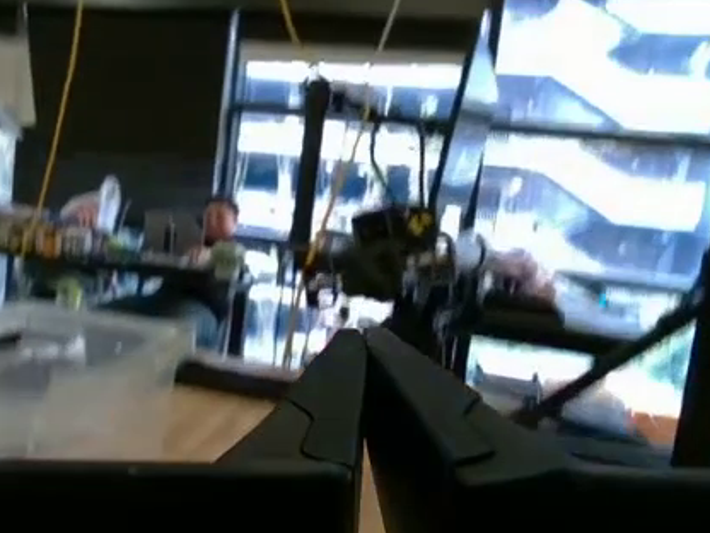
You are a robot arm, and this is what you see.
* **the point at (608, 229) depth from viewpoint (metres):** 3.558
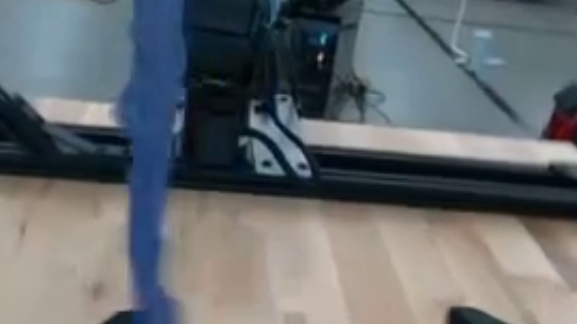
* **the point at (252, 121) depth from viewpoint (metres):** 0.610
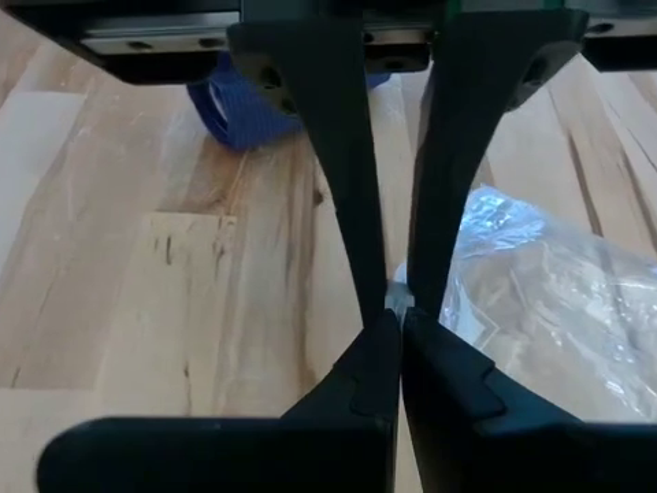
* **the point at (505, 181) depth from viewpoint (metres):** 0.236
